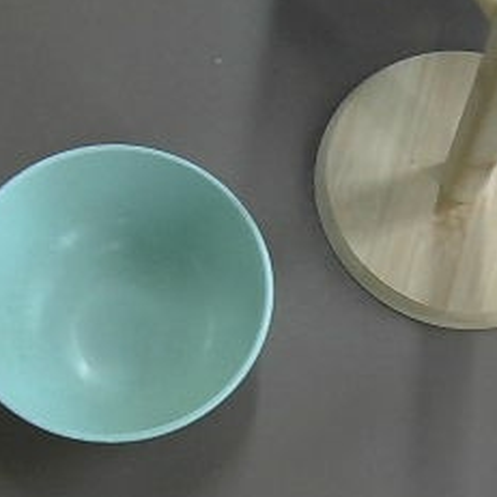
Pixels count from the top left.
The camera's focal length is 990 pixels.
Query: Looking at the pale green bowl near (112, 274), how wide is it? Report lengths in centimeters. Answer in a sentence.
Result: The breadth of the pale green bowl near (112, 274) is about 13.3 cm.
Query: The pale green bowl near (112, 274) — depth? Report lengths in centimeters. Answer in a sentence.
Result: The distance from the camera to the pale green bowl near (112, 274) is 47.2 cm.
